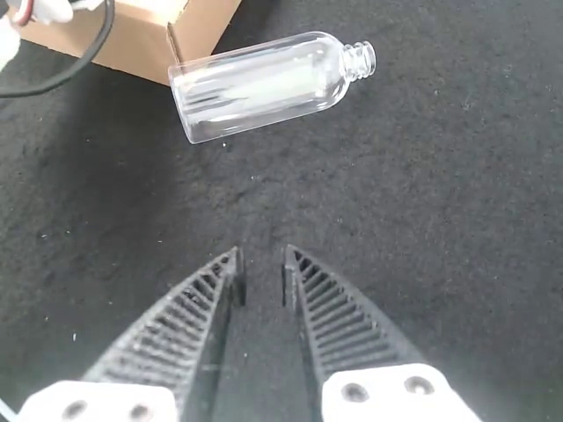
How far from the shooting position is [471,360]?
18.6 cm

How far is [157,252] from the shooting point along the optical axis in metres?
0.206

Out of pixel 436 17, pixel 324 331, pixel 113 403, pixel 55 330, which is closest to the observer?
pixel 113 403

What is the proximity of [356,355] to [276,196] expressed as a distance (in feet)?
0.425

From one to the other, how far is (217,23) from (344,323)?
21.1 centimetres

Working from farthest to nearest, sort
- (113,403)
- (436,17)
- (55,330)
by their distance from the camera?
1. (436,17)
2. (55,330)
3. (113,403)

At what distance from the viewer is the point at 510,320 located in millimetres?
193

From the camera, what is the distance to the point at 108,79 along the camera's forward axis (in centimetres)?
24.8

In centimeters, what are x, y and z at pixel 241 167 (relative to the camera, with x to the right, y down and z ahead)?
(-2.7, -2.5, 22.4)

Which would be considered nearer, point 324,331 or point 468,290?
point 324,331

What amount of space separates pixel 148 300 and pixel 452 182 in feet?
0.566

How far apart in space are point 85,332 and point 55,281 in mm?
32

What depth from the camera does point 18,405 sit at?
179 mm

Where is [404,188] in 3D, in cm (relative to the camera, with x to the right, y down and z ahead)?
(6.4, -1.3, 21.9)

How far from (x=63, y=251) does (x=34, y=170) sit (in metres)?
0.054

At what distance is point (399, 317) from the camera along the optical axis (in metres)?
0.193

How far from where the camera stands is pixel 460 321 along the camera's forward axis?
7.59 inches

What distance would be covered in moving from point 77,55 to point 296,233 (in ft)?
0.593

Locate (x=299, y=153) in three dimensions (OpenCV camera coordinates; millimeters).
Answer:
(6, -33, 228)

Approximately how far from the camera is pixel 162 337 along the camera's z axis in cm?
10.1

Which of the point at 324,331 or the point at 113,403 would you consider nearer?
the point at 113,403

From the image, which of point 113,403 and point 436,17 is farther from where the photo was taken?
point 436,17

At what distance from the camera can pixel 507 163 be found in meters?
0.225
